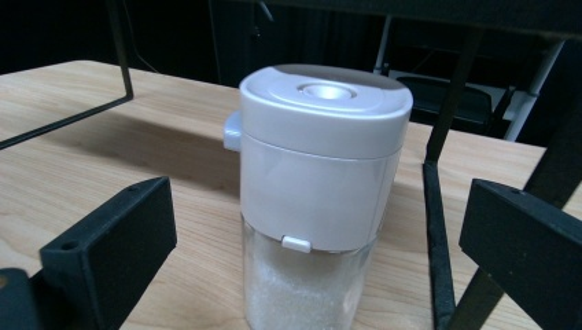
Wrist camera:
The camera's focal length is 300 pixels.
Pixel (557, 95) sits 1.4 metres from the camera.
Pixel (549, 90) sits 1.4 metres from the camera.
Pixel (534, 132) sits 1.5 metres from the camera.
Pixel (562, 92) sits 1.4 metres from the camera.
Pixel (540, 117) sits 1.5 metres from the camera.
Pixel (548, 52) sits 1.2 metres from the camera.
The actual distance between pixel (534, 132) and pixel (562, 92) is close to 0.2 metres.
